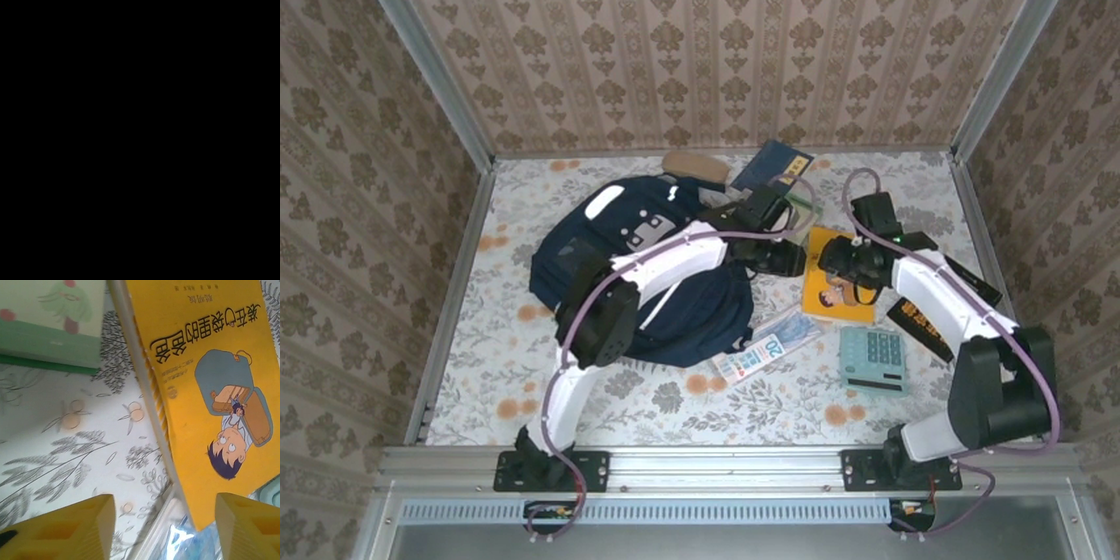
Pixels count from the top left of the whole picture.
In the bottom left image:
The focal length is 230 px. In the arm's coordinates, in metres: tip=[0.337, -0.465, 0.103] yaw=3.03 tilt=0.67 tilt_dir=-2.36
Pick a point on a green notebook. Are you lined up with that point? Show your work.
Green notebook: at (37, 321)
Spot straight below the gripper: (115, 473)
Gap right in the picture ≈ -0.052 m
Gap up in the picture ≈ 0.095 m
Picture right, in the arm's axes = (cos(yaw), sin(yaw)) = (cos(3.03), sin(3.03)) = (-0.994, 0.111)
Picture up, in the arm's axes = (-sin(yaw), cos(yaw)) = (-0.111, -0.994)
Move = gap right × picture right + gap up × picture up = -0.052 × (-0.994, 0.111) + 0.095 × (-0.111, -0.994) = (0.041, -0.100) m
Target = tip + move = (0.337, -0.465) + (0.041, -0.100) = (0.378, -0.565) m
Distance to move = √(0.041² + (-0.100)²) = 0.108 m
Lined up (within 0.02 m)? 0.108 ≥ 0.02, so no
